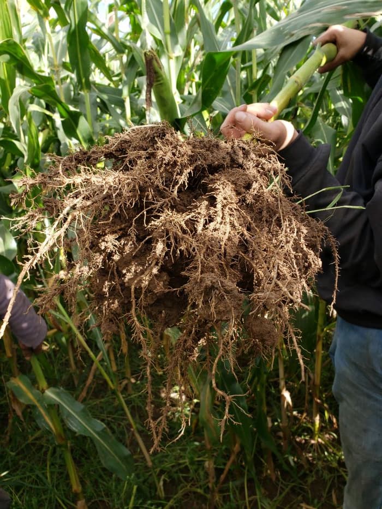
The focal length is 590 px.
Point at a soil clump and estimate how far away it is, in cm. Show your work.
Location: (175, 245)
Endpoints: (21, 182), (302, 293)
Apparent size = √((302 - 21)² + (293 - 182)²) = 302 px
Actual size ≈ 40.0 cm
Depth = focal length × actual size / apparent size = 590 × 40.0 / 302 = 78.1 cm
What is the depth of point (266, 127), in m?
0.827
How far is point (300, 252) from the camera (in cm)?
77.4
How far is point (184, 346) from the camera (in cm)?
78.0
